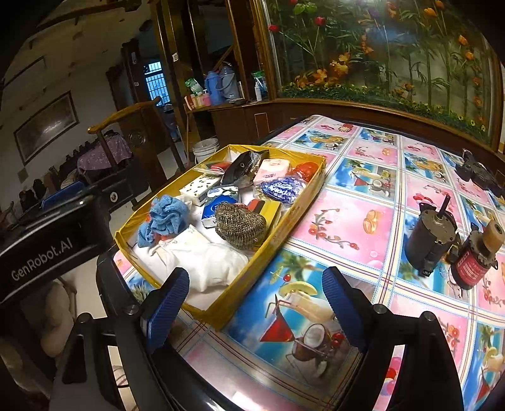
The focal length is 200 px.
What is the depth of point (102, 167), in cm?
256.4
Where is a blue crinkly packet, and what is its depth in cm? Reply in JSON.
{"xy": [279, 188], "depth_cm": 28.0}
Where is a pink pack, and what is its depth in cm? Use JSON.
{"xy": [271, 168], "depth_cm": 34.3}
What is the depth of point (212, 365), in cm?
14.2
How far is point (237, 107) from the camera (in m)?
1.418
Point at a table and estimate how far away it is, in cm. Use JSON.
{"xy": [363, 202], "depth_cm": 27.8}
